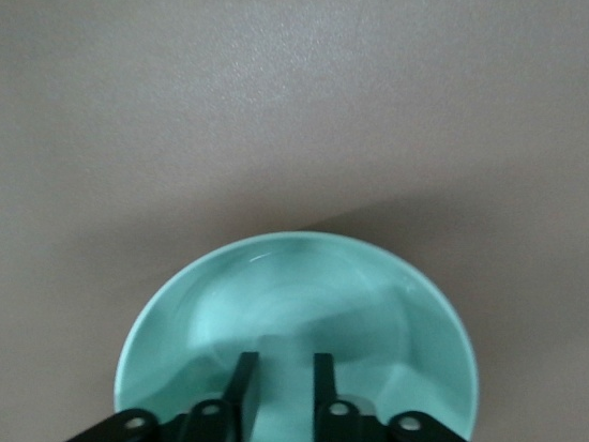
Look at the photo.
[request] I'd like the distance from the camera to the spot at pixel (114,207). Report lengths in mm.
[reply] 167
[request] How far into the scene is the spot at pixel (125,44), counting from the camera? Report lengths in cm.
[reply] 15.4
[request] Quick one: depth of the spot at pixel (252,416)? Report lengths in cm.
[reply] 14.5
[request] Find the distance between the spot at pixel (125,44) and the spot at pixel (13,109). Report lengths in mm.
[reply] 50
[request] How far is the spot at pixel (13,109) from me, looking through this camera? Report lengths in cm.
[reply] 15.9
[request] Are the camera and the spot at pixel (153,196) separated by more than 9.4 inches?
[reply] Nope.
